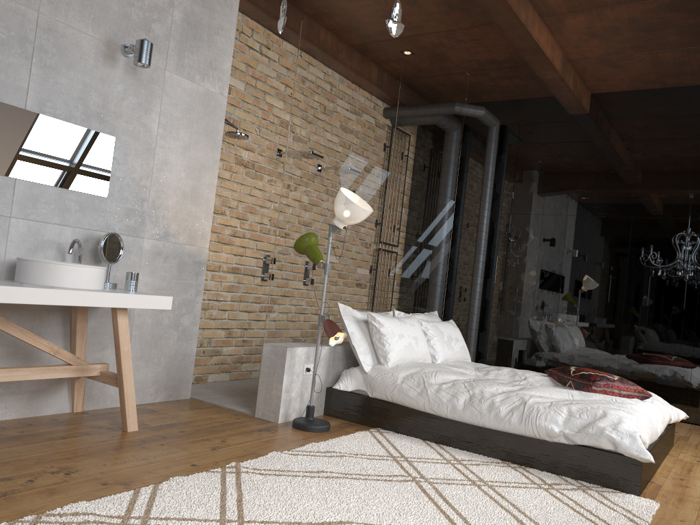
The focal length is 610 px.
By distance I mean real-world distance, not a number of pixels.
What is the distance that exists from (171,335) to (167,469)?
60.5 inches

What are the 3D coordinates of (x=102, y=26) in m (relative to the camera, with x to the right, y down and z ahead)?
(-1.48, -1.41, 3.63)

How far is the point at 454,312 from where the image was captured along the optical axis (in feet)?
24.1

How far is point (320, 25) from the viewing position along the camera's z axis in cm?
435

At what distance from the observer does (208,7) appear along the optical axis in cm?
430

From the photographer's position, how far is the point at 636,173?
636 centimetres

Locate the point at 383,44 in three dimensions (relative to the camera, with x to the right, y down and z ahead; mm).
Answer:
(283, -1823, 5077)

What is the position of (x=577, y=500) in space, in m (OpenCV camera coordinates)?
(1.13, 1.19, 3.02)

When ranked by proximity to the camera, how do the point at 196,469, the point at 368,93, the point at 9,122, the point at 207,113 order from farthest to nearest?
the point at 368,93 → the point at 207,113 → the point at 9,122 → the point at 196,469

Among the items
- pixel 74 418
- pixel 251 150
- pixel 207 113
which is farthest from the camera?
pixel 251 150

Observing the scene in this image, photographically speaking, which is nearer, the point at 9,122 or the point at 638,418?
the point at 9,122

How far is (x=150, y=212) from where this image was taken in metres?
4.01

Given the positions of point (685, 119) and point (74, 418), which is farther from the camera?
point (685, 119)

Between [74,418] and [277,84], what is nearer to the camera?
[74,418]

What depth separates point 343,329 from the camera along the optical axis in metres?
4.88

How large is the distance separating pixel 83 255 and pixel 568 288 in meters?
5.00

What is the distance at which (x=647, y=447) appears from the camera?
138 inches

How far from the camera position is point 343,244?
15.7 ft

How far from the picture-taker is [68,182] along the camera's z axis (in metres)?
3.51

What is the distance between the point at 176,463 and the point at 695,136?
229 inches

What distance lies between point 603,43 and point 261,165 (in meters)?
3.26

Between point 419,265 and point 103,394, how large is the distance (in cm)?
316

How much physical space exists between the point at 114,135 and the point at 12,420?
5.75 feet
